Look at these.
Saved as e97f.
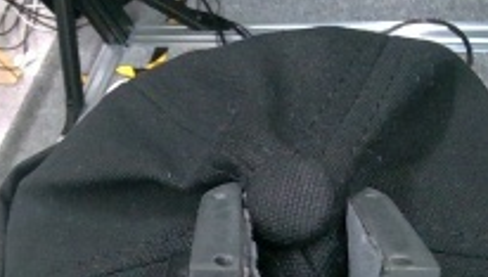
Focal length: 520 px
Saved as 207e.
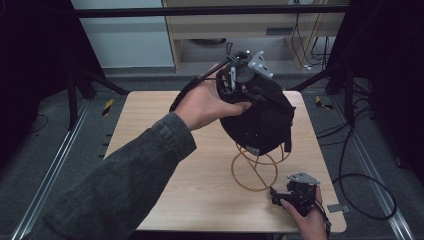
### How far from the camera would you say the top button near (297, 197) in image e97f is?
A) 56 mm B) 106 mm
B) 106 mm

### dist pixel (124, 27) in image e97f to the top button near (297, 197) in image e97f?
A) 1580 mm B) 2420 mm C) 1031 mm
A) 1580 mm

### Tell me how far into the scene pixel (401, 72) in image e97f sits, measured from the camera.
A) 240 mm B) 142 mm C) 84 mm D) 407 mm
B) 142 mm

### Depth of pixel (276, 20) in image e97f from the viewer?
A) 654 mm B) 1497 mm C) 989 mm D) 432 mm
B) 1497 mm

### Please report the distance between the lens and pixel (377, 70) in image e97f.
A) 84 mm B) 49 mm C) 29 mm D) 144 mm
D) 144 mm

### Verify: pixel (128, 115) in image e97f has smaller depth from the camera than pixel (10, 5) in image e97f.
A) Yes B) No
A) Yes

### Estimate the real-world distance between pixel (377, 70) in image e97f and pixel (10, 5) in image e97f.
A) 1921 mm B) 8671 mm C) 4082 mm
A) 1921 mm

